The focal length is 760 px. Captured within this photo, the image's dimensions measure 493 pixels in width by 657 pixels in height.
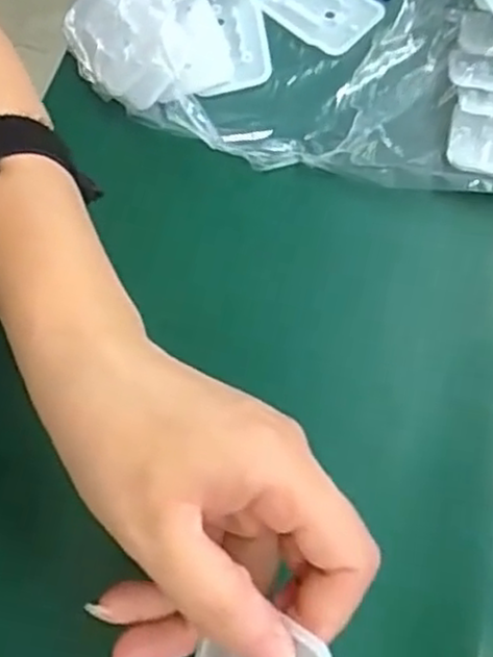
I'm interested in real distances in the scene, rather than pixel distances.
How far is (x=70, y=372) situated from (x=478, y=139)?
0.693 feet

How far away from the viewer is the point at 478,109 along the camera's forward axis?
341mm

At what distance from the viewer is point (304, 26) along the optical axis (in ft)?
1.26

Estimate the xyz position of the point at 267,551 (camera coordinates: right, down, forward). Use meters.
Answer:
(0.006, 0.070, 0.260)

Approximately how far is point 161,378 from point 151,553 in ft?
0.16

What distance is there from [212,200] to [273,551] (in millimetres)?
174

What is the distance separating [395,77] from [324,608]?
24.0 centimetres

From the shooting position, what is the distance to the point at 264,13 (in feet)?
1.27

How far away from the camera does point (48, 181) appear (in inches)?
10.99

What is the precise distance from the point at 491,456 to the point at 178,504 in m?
0.14

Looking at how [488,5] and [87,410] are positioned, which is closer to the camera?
[87,410]

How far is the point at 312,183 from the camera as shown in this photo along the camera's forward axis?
353 millimetres

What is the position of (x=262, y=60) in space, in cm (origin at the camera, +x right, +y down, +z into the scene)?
(0.8, -13.7, 37.5)

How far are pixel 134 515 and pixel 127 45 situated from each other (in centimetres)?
23.9

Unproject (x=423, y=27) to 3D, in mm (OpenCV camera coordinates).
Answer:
(86, -147, 361)

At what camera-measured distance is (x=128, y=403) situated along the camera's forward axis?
229 mm

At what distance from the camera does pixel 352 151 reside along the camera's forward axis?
1.138 ft

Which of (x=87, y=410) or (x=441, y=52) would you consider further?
(x=441, y=52)

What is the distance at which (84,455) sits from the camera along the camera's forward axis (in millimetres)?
229

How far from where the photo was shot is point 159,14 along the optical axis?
0.35 m
